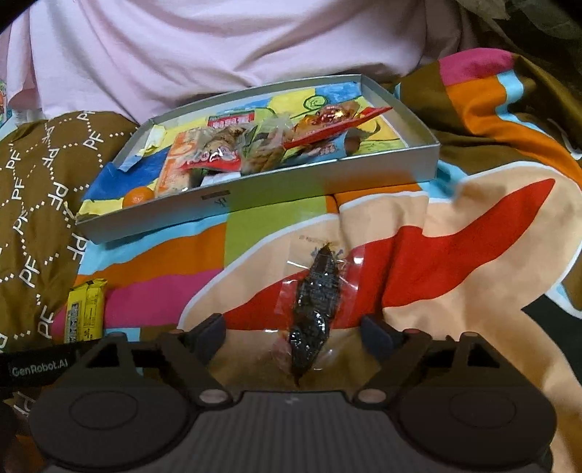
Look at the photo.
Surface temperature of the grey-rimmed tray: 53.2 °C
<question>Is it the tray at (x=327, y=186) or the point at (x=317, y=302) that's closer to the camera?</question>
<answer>point at (x=317, y=302)</answer>
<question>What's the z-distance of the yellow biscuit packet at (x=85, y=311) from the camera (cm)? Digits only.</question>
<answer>16.6</answer>
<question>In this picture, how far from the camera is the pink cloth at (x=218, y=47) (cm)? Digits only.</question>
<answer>31.4</answer>
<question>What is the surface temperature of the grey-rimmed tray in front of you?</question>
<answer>The surface temperature of the grey-rimmed tray is 53.2 °C.</answer>
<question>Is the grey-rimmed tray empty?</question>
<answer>No, the tray has several wrapped items in it.</answer>
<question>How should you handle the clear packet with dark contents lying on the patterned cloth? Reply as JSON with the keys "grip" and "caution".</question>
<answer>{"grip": "close gently on both sides of the packet", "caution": "avoid squeezing hard, as the thin clear wrapping could tear and the contents could be crushed"}</answer>
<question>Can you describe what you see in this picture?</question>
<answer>My black gripper is in front of a clear packet with dark contents on a colourful patterned cloth, with a small yellow packet to the left and a grey-rimmed tray of wrapped items behind.</answer>
